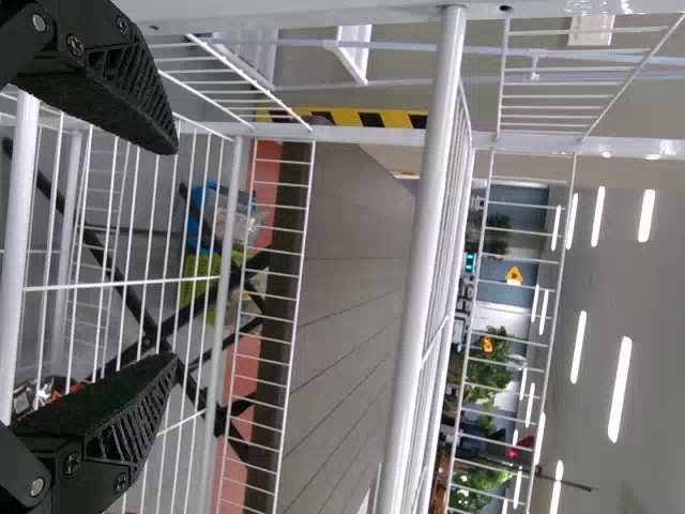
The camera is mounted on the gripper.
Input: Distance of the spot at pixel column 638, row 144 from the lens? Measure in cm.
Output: 37.6 cm
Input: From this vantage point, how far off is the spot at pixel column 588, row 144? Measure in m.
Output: 0.392 m
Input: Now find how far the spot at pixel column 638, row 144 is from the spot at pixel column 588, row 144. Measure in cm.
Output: 4.0 cm
